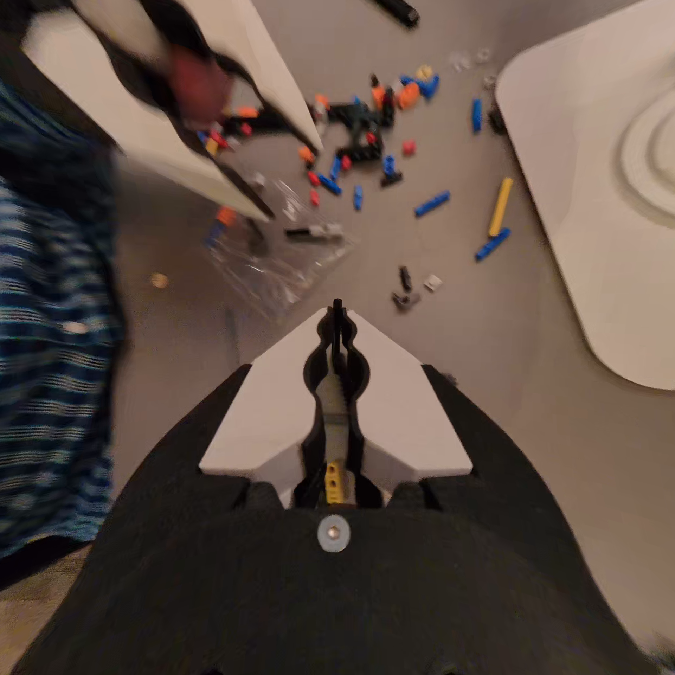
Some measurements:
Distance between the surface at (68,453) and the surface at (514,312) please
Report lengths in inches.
Roughly 13.9 in
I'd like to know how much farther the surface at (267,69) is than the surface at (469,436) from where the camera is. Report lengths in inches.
Roughly 1.3 in
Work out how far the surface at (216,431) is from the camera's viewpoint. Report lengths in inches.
Roughly 2.8 in
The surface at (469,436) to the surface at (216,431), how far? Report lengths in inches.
Roughly 2.5 in
